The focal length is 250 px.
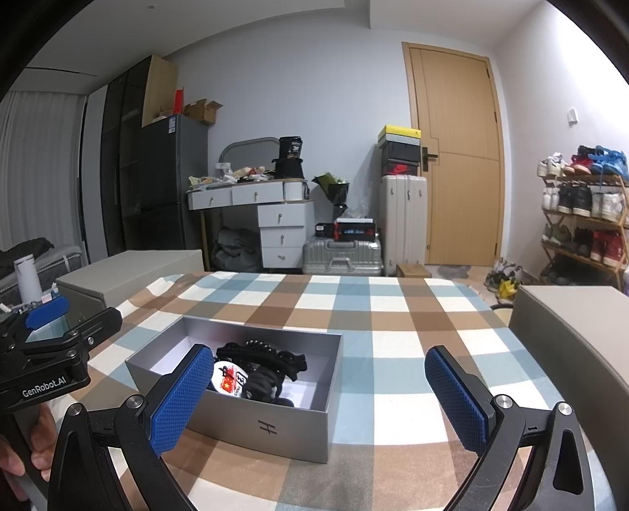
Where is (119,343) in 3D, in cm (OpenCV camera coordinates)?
(-30.9, 13.0, 29.2)

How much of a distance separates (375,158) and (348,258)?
1031mm

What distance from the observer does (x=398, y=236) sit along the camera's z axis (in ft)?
5.28

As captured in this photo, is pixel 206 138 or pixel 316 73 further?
pixel 206 138

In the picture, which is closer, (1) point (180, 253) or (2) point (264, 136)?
(1) point (180, 253)

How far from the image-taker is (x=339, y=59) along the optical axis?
1.81 m

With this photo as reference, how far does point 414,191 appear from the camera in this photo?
5.004 ft

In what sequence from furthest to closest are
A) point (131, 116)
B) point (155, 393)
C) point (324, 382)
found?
point (131, 116)
point (324, 382)
point (155, 393)

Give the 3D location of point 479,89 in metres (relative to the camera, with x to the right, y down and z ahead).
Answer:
(1.530, -1.618, 1.621)

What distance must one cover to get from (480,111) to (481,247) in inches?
51.55

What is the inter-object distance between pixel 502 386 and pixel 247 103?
8.453 ft

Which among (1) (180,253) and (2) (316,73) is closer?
(1) (180,253)

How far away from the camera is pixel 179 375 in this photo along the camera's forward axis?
0.07 m

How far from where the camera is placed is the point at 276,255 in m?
1.85

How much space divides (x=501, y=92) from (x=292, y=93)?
202.2cm

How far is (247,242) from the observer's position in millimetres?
2068

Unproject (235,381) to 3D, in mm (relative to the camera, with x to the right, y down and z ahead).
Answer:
(-70, 110, 195)

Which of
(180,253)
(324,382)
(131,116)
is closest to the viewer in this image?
(324,382)

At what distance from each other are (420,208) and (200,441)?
166.9 centimetres

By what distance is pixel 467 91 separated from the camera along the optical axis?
1.66 meters

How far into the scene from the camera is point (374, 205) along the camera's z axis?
2095 mm

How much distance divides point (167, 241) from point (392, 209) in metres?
1.83

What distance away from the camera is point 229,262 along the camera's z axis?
1991 millimetres
